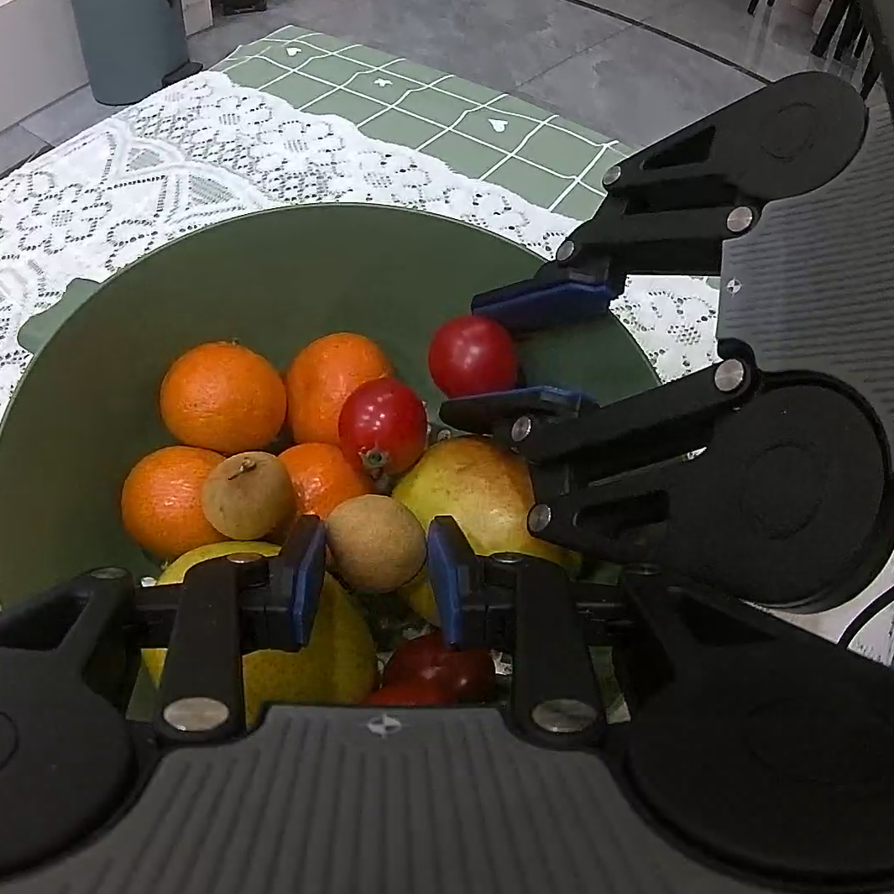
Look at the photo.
If the left and right halves of the photo were swapped, would the part of the green bowl @ [269, 279] end up in the left half? Answer in JSON.
=> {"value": "no"}
Suppose a camera move to centre the green bowl @ [269, 279] is too large. Which side of centre will the green bowl @ [269, 279] end up on, left or right? Answer in JSON.
=> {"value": "right"}
Working rightmost-first in the camera view, which should be grasped before the other, the brown fruit @ [246, 495] or the tomato @ [470, 358]? Answer in JSON.
=> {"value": "the tomato"}
If the gripper drifted off the tomato @ [470, 358] and ended up over the brown fruit @ [246, 495], which way did it drift, right or left? Answer in JSON.
=> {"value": "left"}
